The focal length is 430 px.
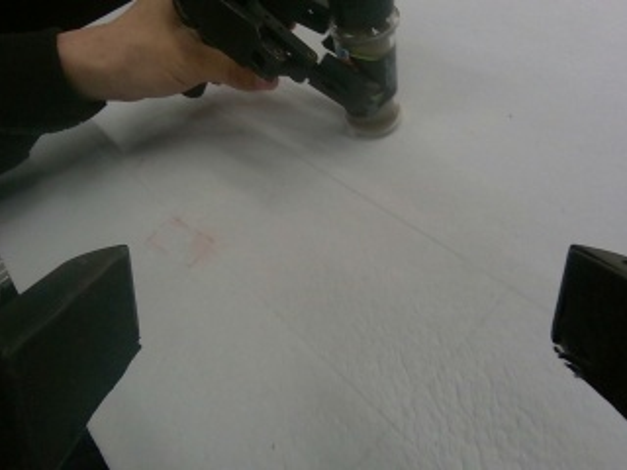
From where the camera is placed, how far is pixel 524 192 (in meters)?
0.254

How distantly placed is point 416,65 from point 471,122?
0.081m

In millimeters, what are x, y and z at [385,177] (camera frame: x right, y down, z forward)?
(47, -38, 280)

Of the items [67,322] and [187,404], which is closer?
[67,322]

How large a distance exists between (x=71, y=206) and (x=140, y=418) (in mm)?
181

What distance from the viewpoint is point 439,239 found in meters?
0.245

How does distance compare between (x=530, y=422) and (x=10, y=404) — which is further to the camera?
(x=530, y=422)

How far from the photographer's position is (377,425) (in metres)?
0.192

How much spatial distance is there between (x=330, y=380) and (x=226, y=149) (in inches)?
7.63

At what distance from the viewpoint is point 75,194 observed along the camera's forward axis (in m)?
0.323

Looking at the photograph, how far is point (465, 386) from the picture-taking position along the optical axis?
0.644ft

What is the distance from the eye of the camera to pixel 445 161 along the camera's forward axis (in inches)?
10.96

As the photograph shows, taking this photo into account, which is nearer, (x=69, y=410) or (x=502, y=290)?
(x=69, y=410)

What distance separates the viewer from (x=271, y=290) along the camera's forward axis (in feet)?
0.801

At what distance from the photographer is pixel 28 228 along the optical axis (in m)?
0.311

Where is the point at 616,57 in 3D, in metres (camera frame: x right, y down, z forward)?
(0.218, -0.128, 0.309)

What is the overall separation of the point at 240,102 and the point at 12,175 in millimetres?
202
